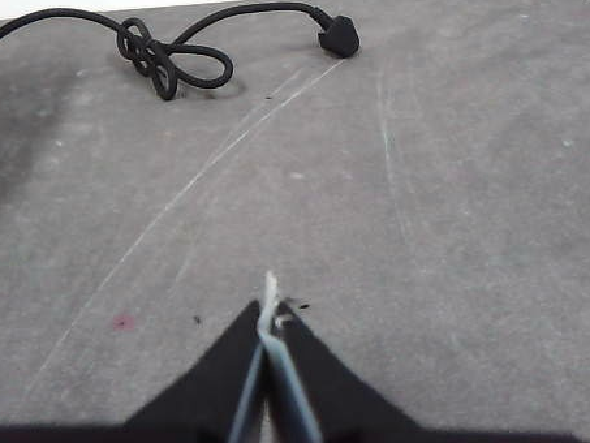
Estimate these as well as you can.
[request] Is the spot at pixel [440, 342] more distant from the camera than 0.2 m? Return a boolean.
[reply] true
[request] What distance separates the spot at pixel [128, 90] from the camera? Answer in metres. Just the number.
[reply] 0.511
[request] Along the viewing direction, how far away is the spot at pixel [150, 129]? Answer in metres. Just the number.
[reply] 0.449
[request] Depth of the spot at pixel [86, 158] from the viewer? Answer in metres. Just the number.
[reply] 0.415
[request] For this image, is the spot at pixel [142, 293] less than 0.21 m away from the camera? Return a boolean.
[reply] false
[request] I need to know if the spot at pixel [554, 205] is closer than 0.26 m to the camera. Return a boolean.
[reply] false
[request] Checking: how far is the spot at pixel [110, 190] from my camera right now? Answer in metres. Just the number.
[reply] 0.379
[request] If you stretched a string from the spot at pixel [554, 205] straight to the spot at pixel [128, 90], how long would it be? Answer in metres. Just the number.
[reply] 0.355
